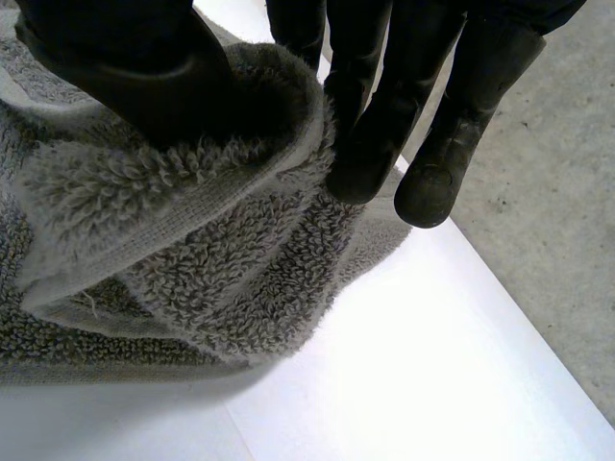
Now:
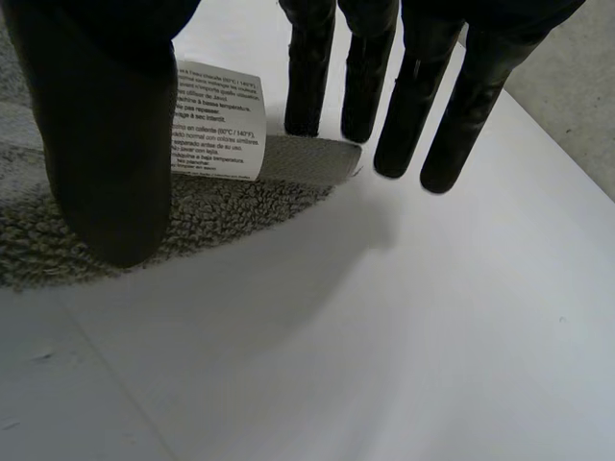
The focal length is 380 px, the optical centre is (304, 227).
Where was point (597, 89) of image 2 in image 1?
[572, 299]
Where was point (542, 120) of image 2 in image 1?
[528, 312]
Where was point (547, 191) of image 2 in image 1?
[546, 393]
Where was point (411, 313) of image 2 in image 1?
out of view
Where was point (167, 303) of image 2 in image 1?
out of view
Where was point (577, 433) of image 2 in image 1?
out of view
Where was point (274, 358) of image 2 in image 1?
out of view
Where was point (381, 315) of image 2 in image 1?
out of view
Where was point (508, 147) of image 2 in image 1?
[514, 347]
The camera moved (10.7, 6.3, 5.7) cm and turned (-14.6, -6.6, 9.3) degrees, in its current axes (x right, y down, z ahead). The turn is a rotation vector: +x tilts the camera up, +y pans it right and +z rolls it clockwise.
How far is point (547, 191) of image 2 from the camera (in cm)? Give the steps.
In image 1: (546, 393)
Lens distortion: small
With the camera's turn undone = (546, 393) rotated by (14.6, 6.6, -9.3) degrees = (611, 252)
Parallax in x = 611 - 547 = 64 px
Pixels from centre = 611 - 304 = 307 px
Depth = (focal length × move right - pixels from centre × move ahead) / parallax = (380 × 10.7 - 307 × 5.7) / 64 = (4066 - 1749.9) / 64 = 2316.1 / 64 = 36.2 cm
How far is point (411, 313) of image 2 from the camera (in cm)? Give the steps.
In image 1: out of view, so can't triangulate
Depth ≈ 17.1 cm
